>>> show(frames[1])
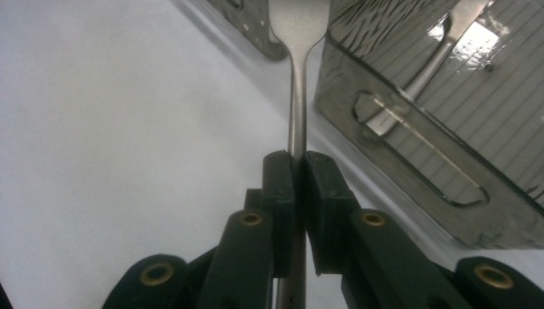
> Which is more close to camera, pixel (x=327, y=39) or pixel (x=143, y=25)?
pixel (x=327, y=39)
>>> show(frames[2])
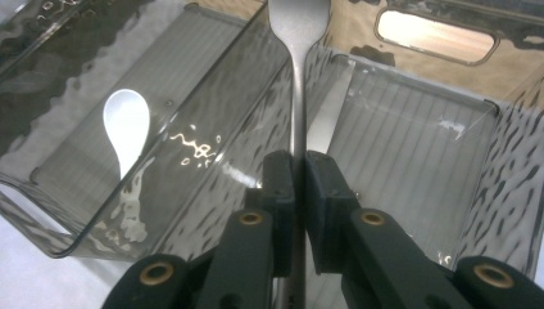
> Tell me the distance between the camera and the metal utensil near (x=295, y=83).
about 9.0 cm
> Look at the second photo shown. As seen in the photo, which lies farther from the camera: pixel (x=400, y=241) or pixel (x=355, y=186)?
pixel (x=355, y=186)
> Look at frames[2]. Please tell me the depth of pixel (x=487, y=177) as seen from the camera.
about 19.6 cm
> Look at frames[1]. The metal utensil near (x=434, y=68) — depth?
about 22.5 cm
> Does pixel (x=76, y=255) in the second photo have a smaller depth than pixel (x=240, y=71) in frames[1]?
yes
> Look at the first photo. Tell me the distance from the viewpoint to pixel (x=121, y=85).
about 22.8 cm
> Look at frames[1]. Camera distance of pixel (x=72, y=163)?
about 20.7 cm
